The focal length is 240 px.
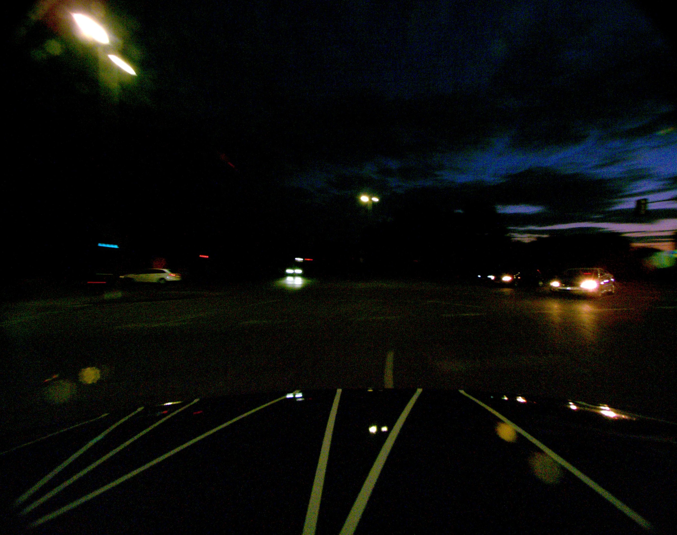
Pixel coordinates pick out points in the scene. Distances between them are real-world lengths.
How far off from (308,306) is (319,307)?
0.53 metres

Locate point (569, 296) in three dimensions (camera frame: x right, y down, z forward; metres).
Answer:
(12.47, 1.40, 12.89)

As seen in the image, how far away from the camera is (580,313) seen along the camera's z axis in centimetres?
841

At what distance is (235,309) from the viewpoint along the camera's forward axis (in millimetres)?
9337

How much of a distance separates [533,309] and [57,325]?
15656 millimetres

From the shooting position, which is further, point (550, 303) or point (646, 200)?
point (646, 200)

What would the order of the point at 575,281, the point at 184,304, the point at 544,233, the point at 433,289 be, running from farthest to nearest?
the point at 544,233 → the point at 433,289 → the point at 575,281 → the point at 184,304

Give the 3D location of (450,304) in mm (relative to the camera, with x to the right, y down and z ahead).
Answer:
(4893, 1503, 10555)

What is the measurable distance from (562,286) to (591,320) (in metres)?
6.36

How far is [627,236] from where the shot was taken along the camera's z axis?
4200 cm

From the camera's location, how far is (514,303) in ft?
35.3

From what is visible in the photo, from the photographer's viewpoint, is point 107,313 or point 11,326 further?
point 107,313

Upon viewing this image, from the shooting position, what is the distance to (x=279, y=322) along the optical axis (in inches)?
286

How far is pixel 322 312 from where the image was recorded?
8.88 metres

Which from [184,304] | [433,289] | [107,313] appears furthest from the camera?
[433,289]

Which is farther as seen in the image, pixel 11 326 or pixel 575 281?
pixel 575 281

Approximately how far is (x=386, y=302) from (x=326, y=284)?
36.5ft

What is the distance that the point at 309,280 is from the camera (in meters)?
27.5

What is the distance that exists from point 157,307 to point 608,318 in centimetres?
1631

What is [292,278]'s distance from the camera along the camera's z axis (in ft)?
100

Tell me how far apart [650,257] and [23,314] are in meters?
76.7

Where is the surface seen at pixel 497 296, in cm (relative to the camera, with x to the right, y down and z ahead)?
(856, 144, 1293)

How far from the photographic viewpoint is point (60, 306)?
9752 mm
